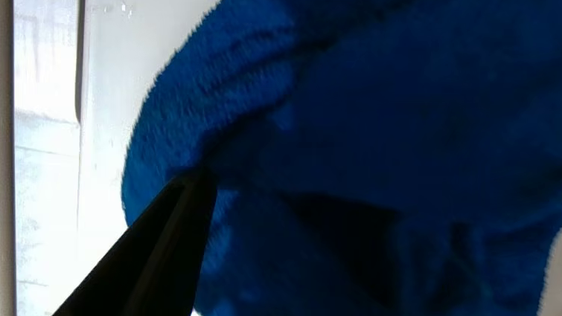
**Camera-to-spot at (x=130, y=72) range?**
7.3 in

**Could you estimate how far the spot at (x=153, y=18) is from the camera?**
7.1 in

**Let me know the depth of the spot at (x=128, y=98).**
7.3 in

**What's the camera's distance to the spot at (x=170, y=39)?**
7.1 in

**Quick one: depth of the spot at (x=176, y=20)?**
7.0 in

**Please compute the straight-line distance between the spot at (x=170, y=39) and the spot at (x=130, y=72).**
0.7 in

